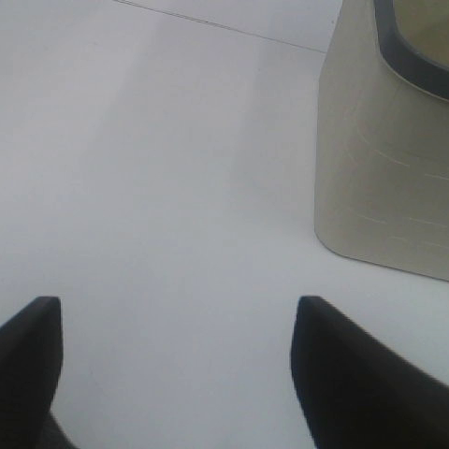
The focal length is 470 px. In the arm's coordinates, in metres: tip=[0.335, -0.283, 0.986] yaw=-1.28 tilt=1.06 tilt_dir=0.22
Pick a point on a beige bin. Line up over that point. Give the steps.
Beige bin: at (397, 182)
Spot straight below the gripper: below the picture
Error right in the picture: about 0.184 m
Error up in the picture: about 0.182 m
Picture right, in the arm's axes = (cos(yaw), sin(yaw)) = (cos(-1.28), sin(-1.28)) = (0.287, -0.958)
Picture up, in the arm's axes = (-sin(yaw), cos(yaw)) = (0.958, 0.287)
Move = error right * picture right + error up * picture up = 0.184 * (0.287, -0.958) + 0.182 * (0.958, 0.287) = (0.227, -0.124) m
Goal = tip + move = (0.335, -0.283) + (0.227, -0.124) = (0.562, -0.407) m
Distance to move = sqrt(0.227^2 + (-0.124)^2) = 0.259 m
Lined up before moving (within 0.02 m)? 0.259 >= 0.02, so no
